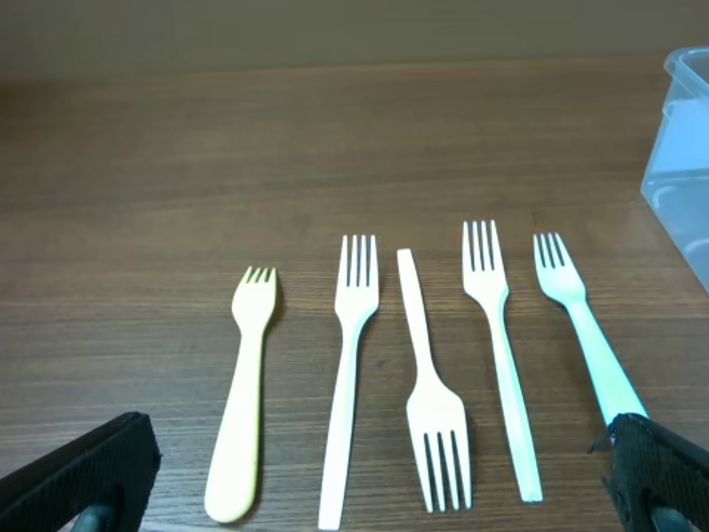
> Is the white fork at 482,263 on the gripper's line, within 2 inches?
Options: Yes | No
No
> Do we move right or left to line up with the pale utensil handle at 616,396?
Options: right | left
right
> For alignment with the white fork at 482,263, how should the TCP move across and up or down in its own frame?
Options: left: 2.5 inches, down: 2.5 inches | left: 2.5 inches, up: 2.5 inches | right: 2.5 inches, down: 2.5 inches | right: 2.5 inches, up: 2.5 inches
right: 2.5 inches, down: 2.5 inches
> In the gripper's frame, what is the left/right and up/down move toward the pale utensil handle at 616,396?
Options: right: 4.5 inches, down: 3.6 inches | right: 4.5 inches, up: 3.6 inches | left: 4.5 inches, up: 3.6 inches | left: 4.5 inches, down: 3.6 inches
right: 4.5 inches, down: 3.6 inches
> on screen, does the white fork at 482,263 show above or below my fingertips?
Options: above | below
above
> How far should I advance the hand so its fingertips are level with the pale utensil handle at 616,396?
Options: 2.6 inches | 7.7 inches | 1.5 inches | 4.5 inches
4.5 inches
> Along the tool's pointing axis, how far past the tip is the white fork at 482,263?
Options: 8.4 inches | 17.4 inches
8.4 inches
